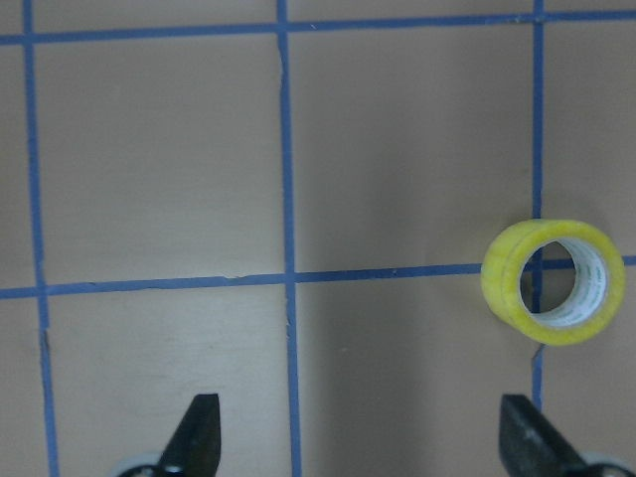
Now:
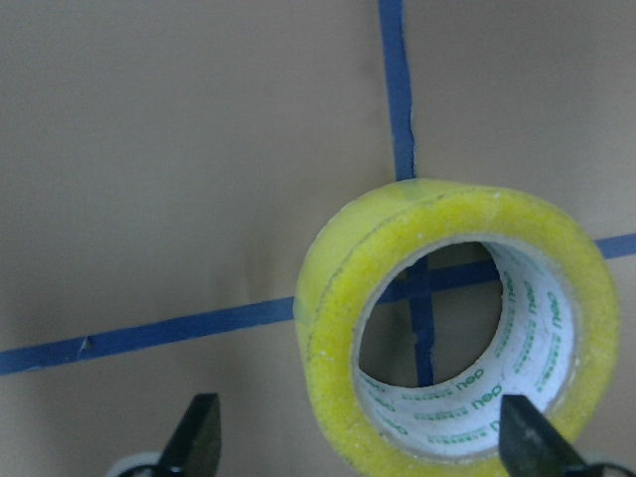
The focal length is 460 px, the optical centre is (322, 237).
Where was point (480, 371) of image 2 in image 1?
[563, 307]
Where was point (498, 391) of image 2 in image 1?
[571, 312]
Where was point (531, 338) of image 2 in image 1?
[587, 290]
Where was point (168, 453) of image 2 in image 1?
on the gripper
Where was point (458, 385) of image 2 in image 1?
[553, 316]
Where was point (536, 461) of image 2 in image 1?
on the gripper
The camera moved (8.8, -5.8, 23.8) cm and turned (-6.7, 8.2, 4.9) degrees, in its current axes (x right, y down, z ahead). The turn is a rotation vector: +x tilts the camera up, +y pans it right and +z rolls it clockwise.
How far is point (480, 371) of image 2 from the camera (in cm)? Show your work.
Match in image 1: (563, 307)
Lens distortion: small
With the camera's turn undone = (563, 307) rotated by (6.7, -8.2, -4.9) degrees = (485, 233)
Shift in y = 233 − 371 = -138 px
Pixels from centre = 233 − 237 = -4 px
Depth = (focal length × move down − pixels from centre × move ahead) ÷ shift = (460 × (-5.8) − (-4) × 23.8) ÷ (-138) = (-2668 − (-95.2)) ÷ (-138) = -2572.8 ÷ (-138) = 18.6 cm
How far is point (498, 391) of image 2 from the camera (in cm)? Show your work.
Match in image 1: (571, 312)
Lens distortion: small
With the camera's turn undone = (571, 312) rotated by (6.7, -8.2, -4.9) degrees = (492, 237)
Shift in y = 237 − 391 = -154 px
Pixels from centre = 237 − 237 = 0 px
Depth = (focal length × move down − pixels from centre × move ahead) ÷ shift = (460 × (-5.8) − 0 × 23.8) ÷ (-154) = (-2668 − 0) ÷ (-154) = -2668 ÷ (-154) = 17.3 cm
